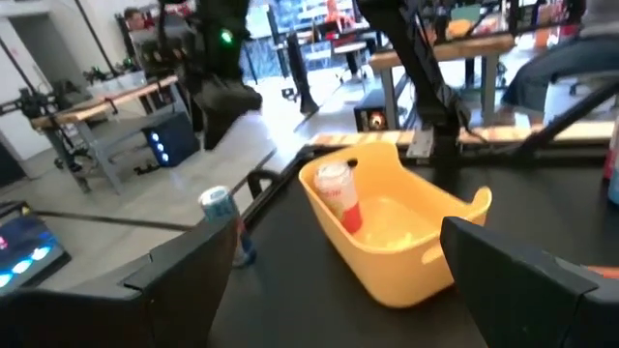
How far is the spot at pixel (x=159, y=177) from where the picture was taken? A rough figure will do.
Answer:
362 cm.
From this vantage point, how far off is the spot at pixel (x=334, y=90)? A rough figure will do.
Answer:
510 cm.
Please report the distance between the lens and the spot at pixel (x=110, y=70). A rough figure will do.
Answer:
422 cm.
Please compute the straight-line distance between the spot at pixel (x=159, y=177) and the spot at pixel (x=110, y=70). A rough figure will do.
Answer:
185 cm.
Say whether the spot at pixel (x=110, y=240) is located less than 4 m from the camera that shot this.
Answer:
Yes.
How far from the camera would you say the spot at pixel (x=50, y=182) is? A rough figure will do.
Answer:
433 cm.
